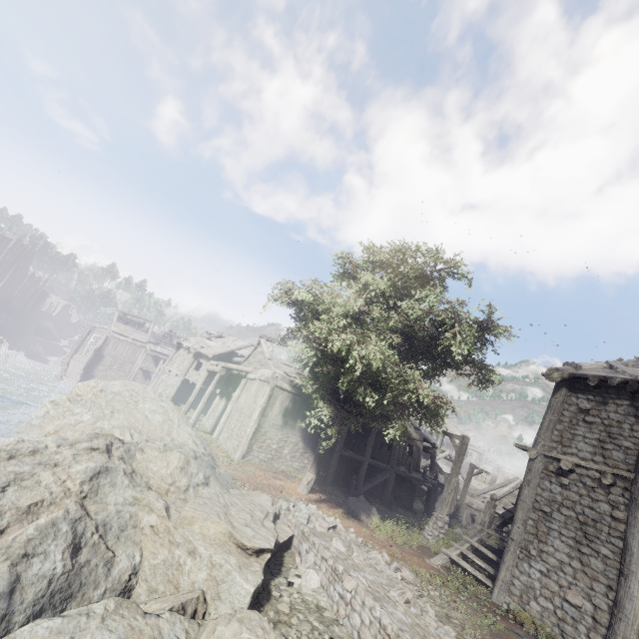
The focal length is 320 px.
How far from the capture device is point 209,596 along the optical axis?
6012mm

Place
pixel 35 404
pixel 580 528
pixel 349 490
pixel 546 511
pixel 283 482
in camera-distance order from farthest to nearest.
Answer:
1. pixel 35 404
2. pixel 349 490
3. pixel 283 482
4. pixel 546 511
5. pixel 580 528

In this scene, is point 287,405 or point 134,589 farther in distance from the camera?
point 287,405

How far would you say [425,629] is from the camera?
6719 mm

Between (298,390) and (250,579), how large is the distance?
1522 centimetres

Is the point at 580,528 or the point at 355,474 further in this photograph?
the point at 355,474

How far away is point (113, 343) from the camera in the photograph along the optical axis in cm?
4247

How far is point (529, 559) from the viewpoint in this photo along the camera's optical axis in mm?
9609

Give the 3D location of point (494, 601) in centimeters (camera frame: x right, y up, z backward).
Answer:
(532, -856, -970)

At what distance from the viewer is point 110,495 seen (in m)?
7.46

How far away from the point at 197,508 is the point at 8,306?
75.9m

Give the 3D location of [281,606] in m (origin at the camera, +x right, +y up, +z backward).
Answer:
(-0.82, -6.11, -6.80)

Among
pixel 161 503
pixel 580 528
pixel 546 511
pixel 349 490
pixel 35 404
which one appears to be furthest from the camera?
pixel 35 404

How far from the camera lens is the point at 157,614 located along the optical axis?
5.10 m

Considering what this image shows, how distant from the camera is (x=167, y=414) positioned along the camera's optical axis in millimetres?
16859

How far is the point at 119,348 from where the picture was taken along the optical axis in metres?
42.8

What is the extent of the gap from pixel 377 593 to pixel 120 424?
466 inches

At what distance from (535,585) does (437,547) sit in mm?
4151

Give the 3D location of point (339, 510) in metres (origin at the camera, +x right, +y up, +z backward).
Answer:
(0.96, -8.98, -15.00)

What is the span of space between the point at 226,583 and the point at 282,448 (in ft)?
48.4

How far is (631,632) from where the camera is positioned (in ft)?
24.5

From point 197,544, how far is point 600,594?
1014cm

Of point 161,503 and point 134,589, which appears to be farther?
point 161,503
